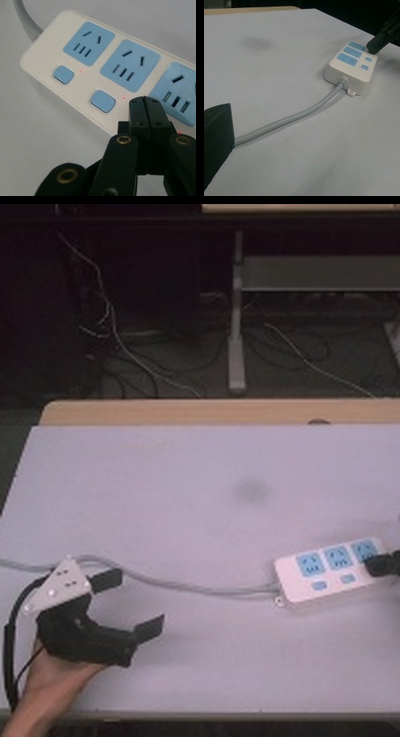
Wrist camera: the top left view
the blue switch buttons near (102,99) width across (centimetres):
1.1
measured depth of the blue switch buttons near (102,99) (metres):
0.123
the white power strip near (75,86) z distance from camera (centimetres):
13.2
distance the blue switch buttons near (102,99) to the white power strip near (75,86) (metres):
0.025
